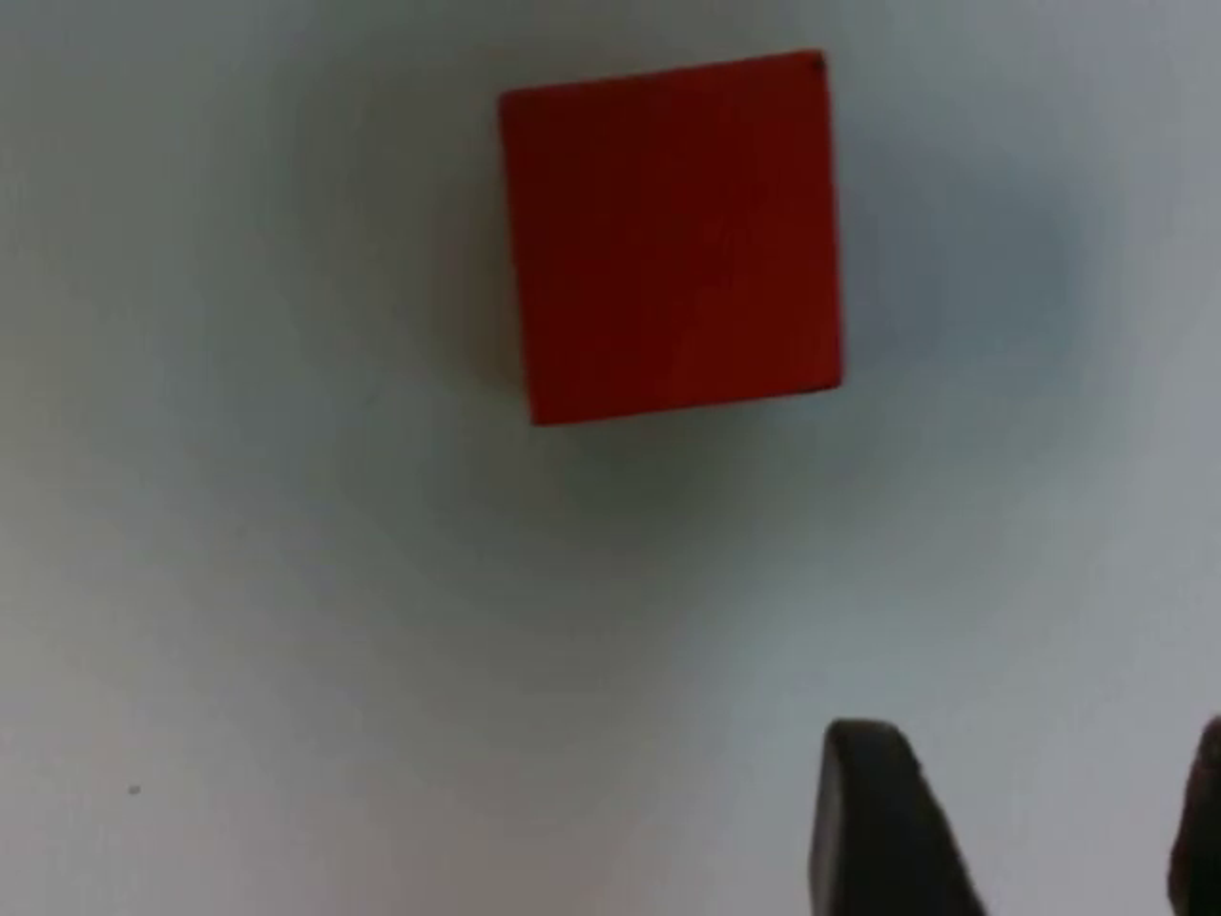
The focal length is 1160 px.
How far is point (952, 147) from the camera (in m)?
0.23
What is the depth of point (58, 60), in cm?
22.4
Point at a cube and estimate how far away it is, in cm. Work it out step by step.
Position in the image: (672, 233)
Edges: (658, 74), (697, 405)
Size in the image = √((697 − 658)² + (405 − 74)²) = 333 px
Physical size ≈ 5.0 cm
Distance from the camera = focal length × physical size ÷ size in the image = 1160 × 5.0 ÷ 333 = 17.4 cm
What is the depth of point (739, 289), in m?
0.18
